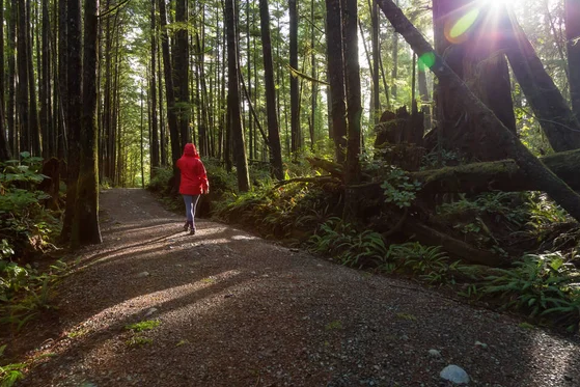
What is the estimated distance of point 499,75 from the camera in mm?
8110

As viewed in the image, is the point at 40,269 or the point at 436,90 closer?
the point at 40,269

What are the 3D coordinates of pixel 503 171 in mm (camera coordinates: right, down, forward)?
(3185, -325, 5171)

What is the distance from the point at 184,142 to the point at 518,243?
510 inches

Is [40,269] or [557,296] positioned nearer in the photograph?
[557,296]

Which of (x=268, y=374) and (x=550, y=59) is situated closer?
(x=268, y=374)

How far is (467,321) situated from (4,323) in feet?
15.9

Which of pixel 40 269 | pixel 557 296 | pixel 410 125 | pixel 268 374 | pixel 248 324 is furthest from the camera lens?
pixel 410 125

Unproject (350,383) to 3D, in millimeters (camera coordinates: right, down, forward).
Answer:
(385, 1213, 2249)

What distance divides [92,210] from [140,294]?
10.3ft

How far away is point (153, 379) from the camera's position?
244 cm

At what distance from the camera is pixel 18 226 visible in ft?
19.8

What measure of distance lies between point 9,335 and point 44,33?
571 inches

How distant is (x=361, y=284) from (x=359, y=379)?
2062mm

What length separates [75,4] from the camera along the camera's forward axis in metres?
6.15

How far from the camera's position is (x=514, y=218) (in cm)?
678

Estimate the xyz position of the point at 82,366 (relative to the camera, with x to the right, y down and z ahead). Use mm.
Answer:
(-1561, 1304, 2681)

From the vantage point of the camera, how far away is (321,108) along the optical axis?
120 ft

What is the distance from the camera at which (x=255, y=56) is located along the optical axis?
24273mm

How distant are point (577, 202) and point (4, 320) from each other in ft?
20.7

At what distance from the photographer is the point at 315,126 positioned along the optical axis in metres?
34.6

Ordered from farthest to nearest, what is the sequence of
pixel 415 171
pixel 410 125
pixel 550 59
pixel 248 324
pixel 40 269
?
pixel 550 59
pixel 410 125
pixel 415 171
pixel 40 269
pixel 248 324

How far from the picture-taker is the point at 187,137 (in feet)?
50.5
